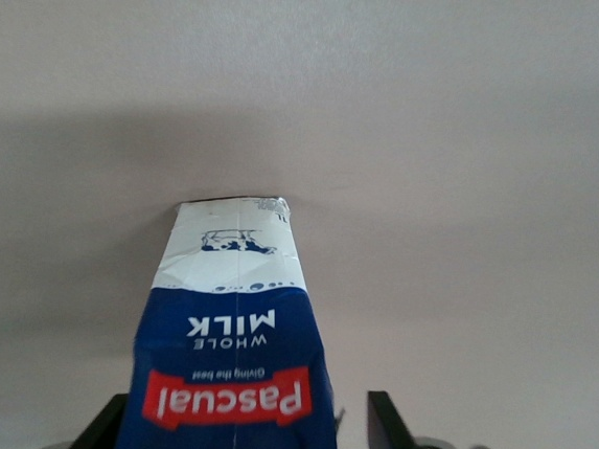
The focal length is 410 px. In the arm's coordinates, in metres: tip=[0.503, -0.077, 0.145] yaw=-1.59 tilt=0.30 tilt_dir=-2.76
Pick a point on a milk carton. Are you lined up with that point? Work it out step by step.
Milk carton: at (228, 421)
Going straight down, the gripper lands at: (237, 257)
Offset right in the picture ≈ -0.008 m
Offset up in the picture ≈ 0.021 m, after correcting for the viewing angle (in raw pixels, the point is below the landing spot)
Picture right, in the arm's axes = (cos(yaw), sin(yaw)) = (cos(-1.59), sin(-1.59)) = (-0.019, -1.000)
Picture up, in the arm's axes = (-sin(yaw), cos(yaw)) = (1.000, -0.019)
Move = offset right × picture right + offset up × picture up = -0.008 × (-0.019, -1.000) + 0.021 × (1.000, -0.019) = (0.021, 0.008) m
Target = tip + move = (0.503, -0.077) + (0.021, 0.008) = (0.524, -0.069) m
Distance to move = √(0.021² + 0.008²) = 0.022 m
Lined up (within 0.02 m)? 0.022 ≥ 0.02, so no
